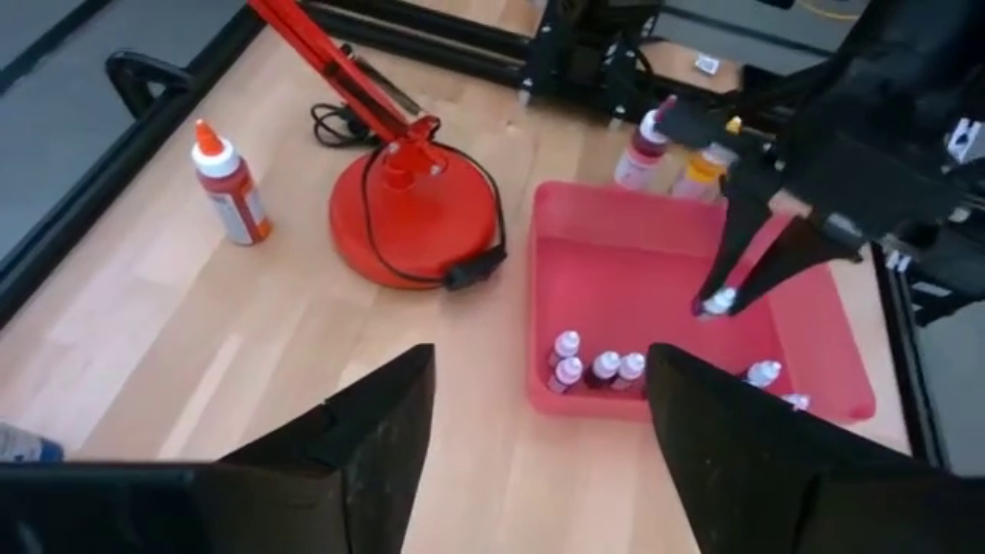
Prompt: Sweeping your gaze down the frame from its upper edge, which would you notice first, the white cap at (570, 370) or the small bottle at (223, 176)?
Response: The small bottle

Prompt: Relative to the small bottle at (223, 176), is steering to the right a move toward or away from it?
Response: Away from

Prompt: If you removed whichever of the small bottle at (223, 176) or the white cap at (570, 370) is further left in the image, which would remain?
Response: The white cap

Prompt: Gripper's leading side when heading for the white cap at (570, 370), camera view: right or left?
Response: Right

